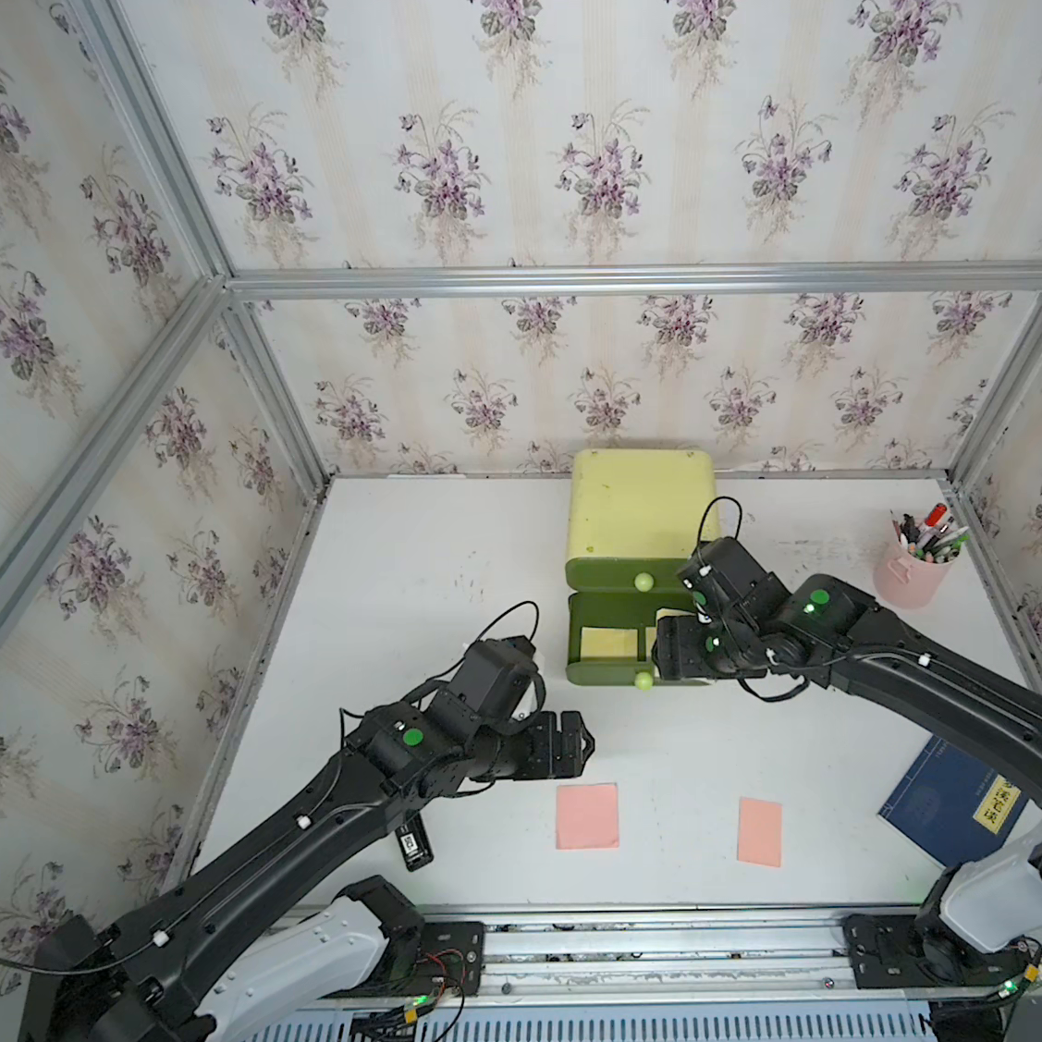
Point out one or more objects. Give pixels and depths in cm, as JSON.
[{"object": "small pink sticky note", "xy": [758, 819], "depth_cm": 85.4}, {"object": "large pink sticky note", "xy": [587, 817], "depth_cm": 84.7}, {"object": "pens in cup", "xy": [936, 537], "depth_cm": 101.5}, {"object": "dark blue notebook", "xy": [935, 805], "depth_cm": 84.7}, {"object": "pink pen holder cup", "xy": [901, 579], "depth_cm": 99.8}]
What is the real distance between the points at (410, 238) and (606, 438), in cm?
45.4
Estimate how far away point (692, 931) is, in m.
0.778
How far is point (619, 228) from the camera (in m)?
0.943
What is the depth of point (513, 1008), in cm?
72.4
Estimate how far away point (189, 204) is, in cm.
85.9
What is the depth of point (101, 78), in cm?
74.3
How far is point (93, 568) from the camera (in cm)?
75.2
